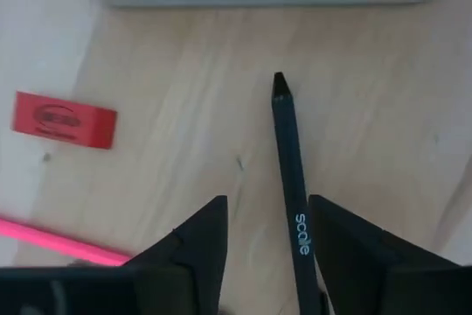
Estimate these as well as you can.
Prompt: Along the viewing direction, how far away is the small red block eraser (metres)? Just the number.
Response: 0.139

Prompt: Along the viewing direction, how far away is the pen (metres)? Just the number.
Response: 0.127

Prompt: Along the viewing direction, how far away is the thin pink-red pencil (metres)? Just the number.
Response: 0.145

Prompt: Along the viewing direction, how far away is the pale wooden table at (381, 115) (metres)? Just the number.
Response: 0.128

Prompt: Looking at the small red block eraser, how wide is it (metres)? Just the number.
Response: 0.020

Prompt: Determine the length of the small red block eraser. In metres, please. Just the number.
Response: 0.052

